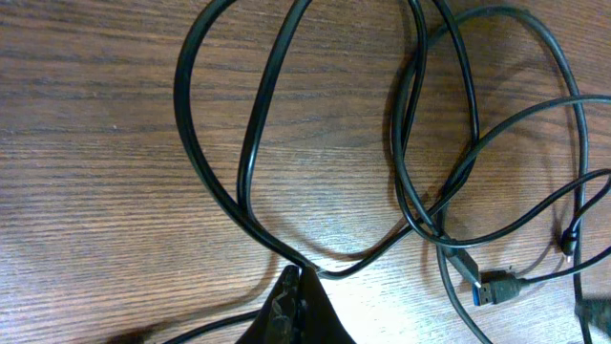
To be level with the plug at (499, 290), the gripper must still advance 69 mm.
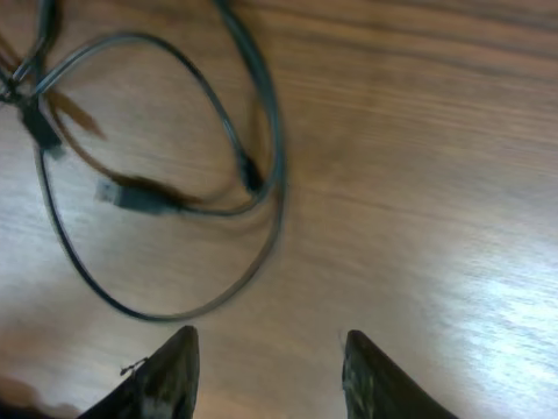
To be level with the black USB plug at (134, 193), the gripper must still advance 128 mm.
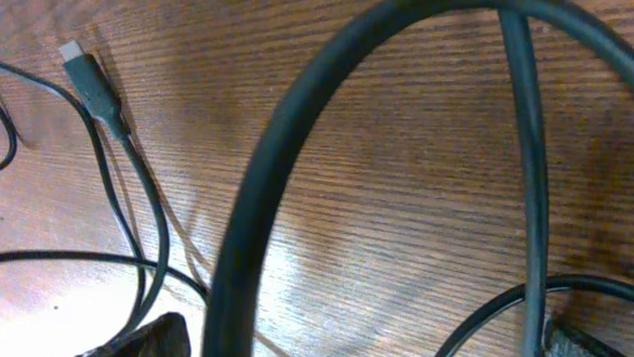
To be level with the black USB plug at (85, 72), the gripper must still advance 96 mm.
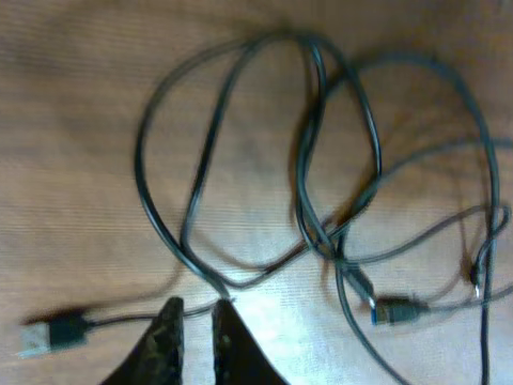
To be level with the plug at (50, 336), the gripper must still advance 44 mm.
